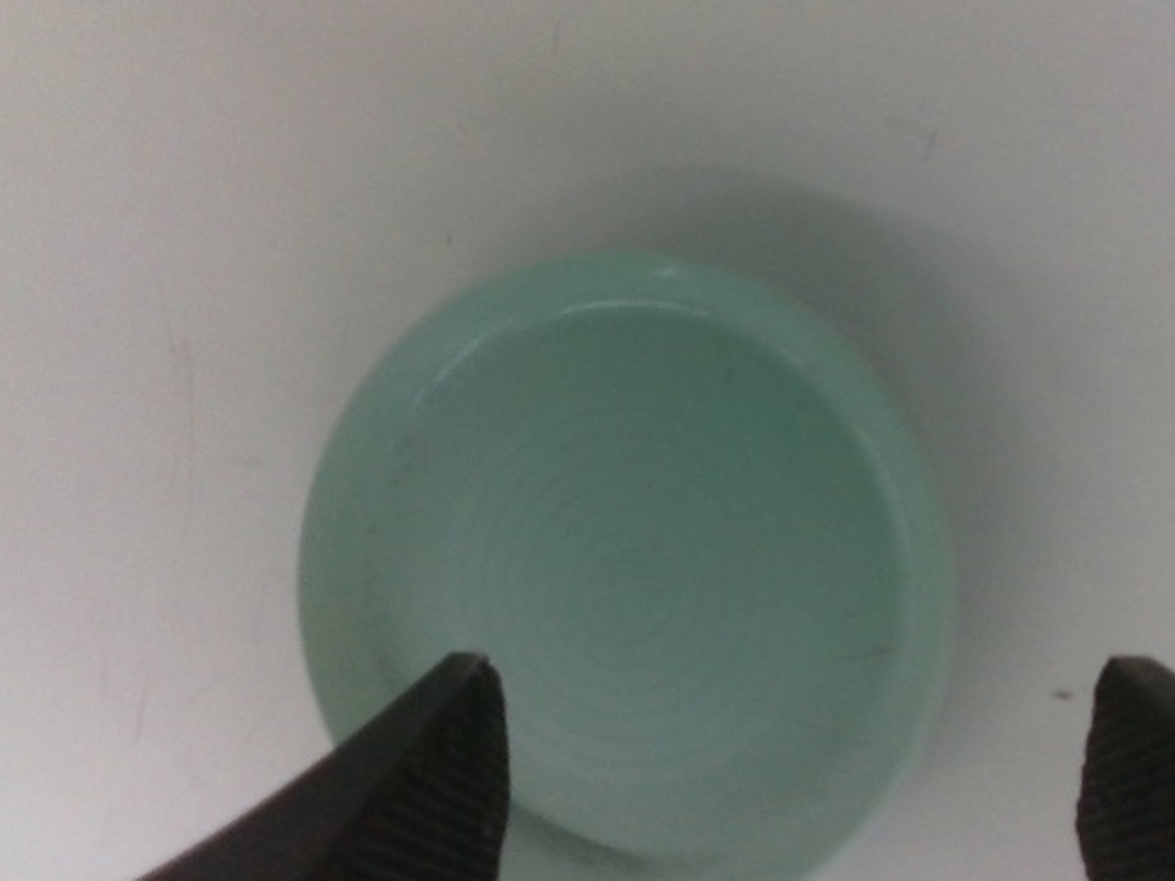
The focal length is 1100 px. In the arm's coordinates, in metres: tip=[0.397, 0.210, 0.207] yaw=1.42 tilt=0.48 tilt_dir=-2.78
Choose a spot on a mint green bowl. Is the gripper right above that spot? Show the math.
Mint green bowl: pixel (622, 500)
Spot straight below the gripper: (921, 614)
Offset right in the image ≈ -0.079 m
Offset up in the image ≈ 0.028 m
Image right, in the arm's axes = (cos(yaw), sin(yaw)) = (cos(1.42), sin(1.42)) = (0.150, 0.989)
Image up, in the arm's axes = (-sin(yaw), cos(yaw)) = (-0.989, 0.150)
Move = offset right × image right + offset up × image up = -0.079 × (0.150, 0.989) + 0.028 × (-0.989, 0.150) = (-0.040, -0.074) m
New position = tip + move = (0.397, 0.210) + (-0.040, -0.074) = (0.357, 0.136) m
Distance to move = √((-0.040)² + (-0.074)²) = 0.084 m
Lined up (within 0.02 m)? 0.084 ≥ 0.02, so no
